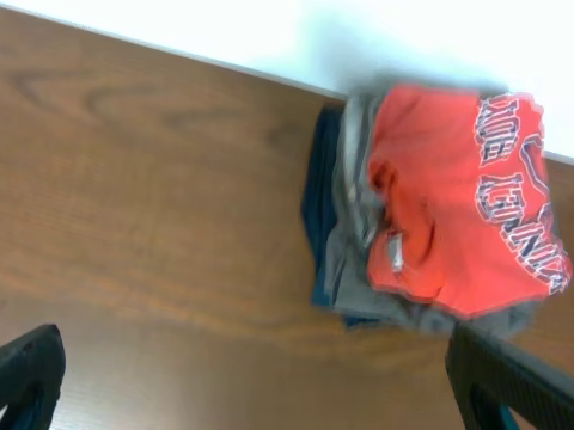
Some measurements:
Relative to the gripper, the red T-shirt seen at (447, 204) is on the right.
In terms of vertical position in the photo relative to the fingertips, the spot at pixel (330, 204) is further up.
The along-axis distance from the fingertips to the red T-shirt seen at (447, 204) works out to 11.0 inches.
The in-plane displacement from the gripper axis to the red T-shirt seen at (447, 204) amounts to 7.5 inches to the right and 3.1 inches down.
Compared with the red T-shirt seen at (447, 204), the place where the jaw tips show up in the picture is lower.
